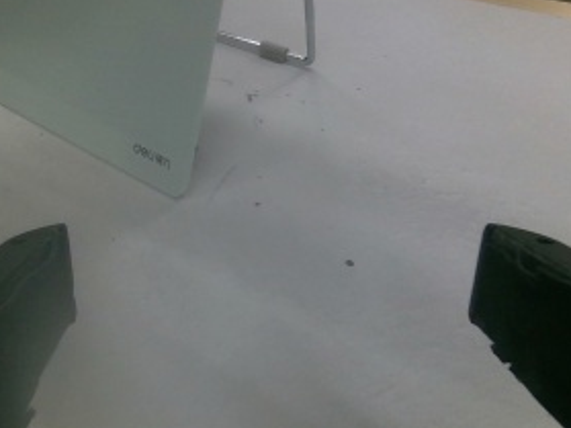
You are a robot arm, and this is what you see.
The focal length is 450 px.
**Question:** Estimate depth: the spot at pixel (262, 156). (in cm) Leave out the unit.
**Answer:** 21.8

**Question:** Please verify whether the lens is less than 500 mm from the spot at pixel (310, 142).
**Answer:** Yes

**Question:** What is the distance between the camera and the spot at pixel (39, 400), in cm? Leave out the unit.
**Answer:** 12.2

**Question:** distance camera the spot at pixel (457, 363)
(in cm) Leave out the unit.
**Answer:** 14.6

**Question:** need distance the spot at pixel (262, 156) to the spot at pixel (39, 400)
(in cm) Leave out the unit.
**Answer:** 14.0

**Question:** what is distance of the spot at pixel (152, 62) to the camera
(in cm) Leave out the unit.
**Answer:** 17.4

